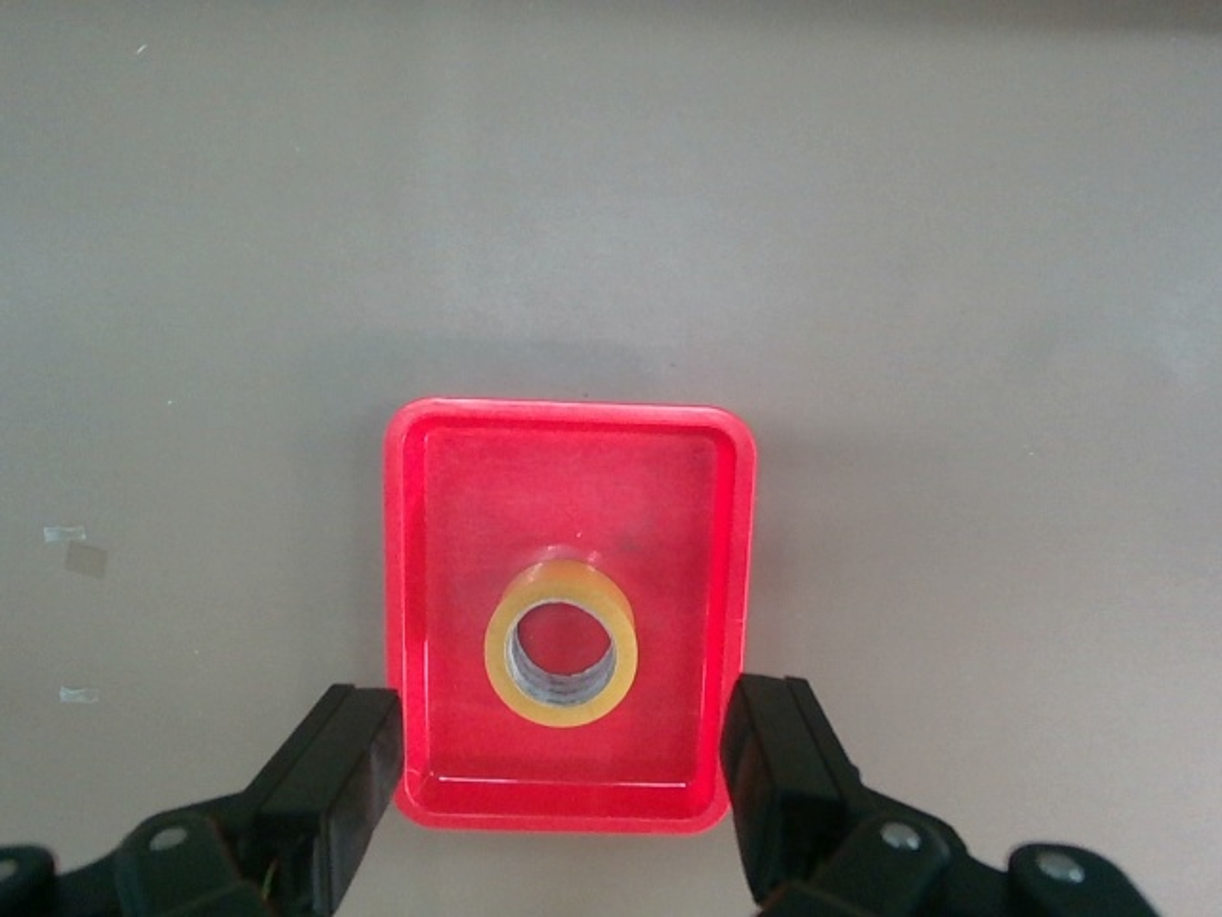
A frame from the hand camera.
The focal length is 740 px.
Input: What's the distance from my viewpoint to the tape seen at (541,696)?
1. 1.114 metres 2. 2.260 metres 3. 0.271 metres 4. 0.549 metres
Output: 4.
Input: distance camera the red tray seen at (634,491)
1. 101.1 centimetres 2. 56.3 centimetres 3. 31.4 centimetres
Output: 2.
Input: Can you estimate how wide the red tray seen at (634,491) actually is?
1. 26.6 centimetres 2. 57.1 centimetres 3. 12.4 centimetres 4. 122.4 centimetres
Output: 1.
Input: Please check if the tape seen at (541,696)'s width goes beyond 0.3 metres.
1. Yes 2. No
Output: 2.
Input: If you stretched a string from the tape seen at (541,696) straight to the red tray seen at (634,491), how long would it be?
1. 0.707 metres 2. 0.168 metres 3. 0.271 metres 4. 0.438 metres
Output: 2.
